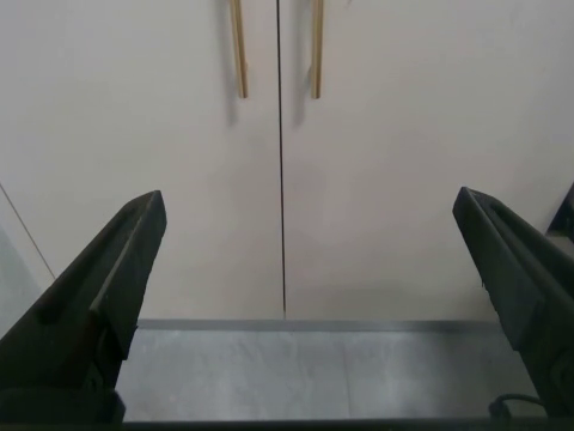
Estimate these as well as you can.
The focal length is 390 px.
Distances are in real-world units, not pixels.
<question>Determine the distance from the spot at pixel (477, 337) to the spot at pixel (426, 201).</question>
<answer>About 18.3 inches.</answer>
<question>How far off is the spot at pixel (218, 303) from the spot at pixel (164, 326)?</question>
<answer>About 8.3 inches.</answer>
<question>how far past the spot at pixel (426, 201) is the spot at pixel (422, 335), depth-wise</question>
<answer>About 11.5 inches.</answer>
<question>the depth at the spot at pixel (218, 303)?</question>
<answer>About 28.8 inches.</answer>
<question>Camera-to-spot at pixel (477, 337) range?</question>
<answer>About 33.7 inches.</answer>
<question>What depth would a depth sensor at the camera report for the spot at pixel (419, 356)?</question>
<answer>About 32.4 inches.</answer>
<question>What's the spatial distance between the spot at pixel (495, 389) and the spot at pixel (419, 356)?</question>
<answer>About 6.1 inches.</answer>
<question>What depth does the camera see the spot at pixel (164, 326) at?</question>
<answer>About 33.8 inches.</answer>
